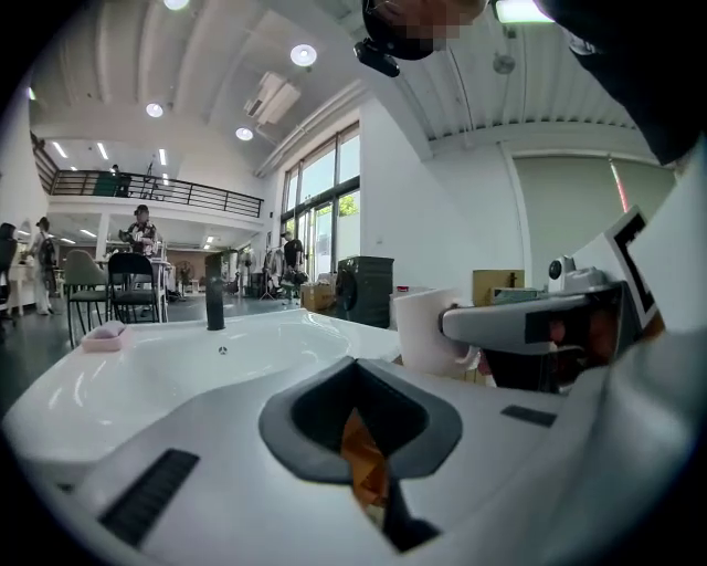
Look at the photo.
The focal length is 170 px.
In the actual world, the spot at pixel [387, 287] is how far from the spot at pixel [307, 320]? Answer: 1.49 meters
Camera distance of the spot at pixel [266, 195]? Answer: 5.30 meters
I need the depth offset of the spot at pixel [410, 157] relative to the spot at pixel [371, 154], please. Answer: -0.46 meters
